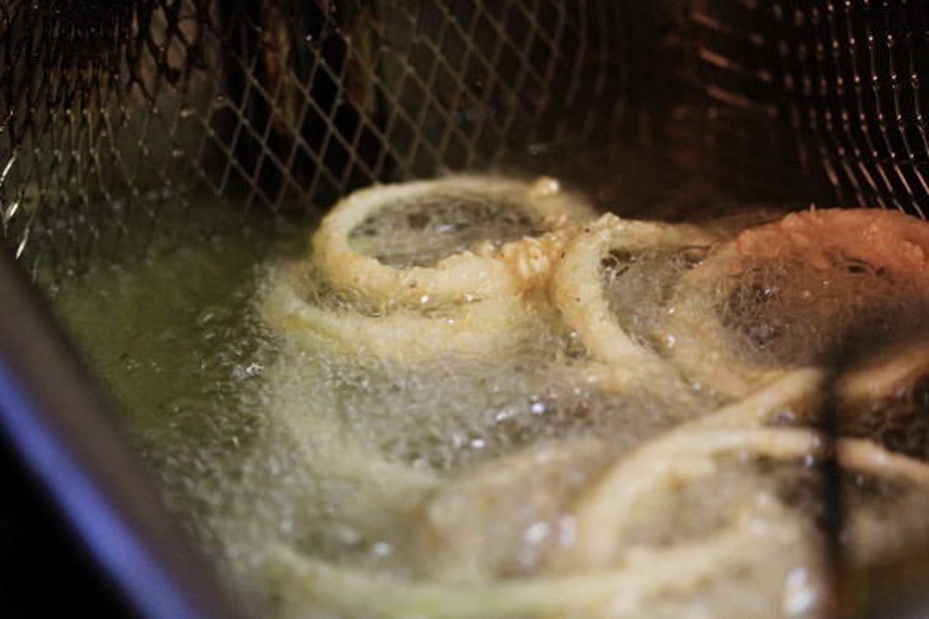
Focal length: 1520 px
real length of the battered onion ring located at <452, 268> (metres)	0.078
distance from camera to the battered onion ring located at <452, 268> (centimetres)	41.8
